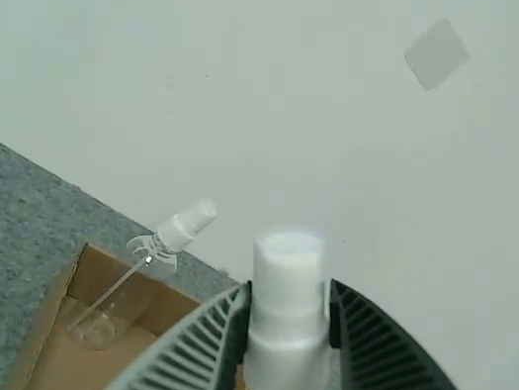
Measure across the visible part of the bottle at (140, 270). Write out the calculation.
Physical span ~ 14.2 cm
Edge pixels: (79, 343), (200, 201)
Span in pixels = sqrt((200 - 79)**2 + (343 - 201)**2) = 187 px
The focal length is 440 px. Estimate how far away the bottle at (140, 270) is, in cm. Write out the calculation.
Depth = focal length * physical span / span in pixels = 440 * 14.2 / 187 = 33.4 cm
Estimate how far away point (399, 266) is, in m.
0.65
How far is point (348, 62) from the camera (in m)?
0.47
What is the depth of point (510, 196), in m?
0.62
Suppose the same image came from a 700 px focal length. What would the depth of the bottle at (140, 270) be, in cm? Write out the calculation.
Depth = focal length * physical span / span in pixels = 700 * 14.2 / 187 = 53.2 cm
